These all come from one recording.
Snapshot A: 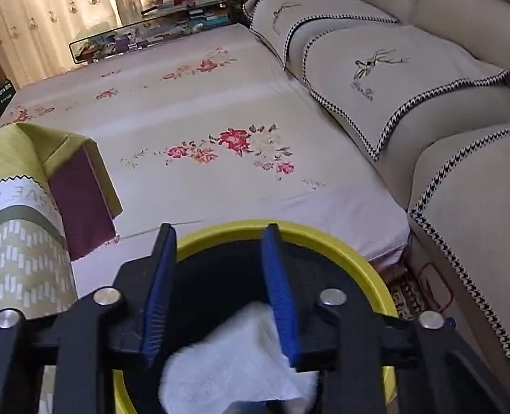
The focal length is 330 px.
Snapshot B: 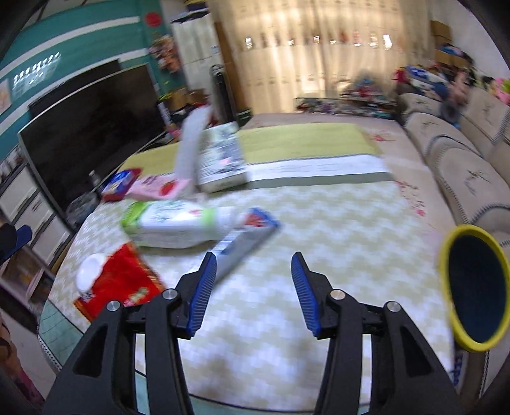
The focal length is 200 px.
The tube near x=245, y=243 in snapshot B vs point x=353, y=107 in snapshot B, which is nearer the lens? The tube near x=245, y=243 in snapshot B
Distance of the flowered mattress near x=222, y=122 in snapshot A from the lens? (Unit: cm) 126.7 cm
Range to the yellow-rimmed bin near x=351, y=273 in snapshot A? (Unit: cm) 27.0 cm
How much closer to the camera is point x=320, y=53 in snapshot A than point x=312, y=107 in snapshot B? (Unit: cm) 106.4 cm
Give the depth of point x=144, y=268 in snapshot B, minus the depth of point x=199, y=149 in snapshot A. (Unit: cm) -98.5 cm
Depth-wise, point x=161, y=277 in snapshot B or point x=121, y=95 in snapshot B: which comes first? Point x=161, y=277 in snapshot B
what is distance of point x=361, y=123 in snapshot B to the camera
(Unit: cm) 168.5 cm
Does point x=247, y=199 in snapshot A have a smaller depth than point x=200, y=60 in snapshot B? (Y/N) Y
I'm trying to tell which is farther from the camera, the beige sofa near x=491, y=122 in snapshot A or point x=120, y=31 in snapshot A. Point x=120, y=31 in snapshot A
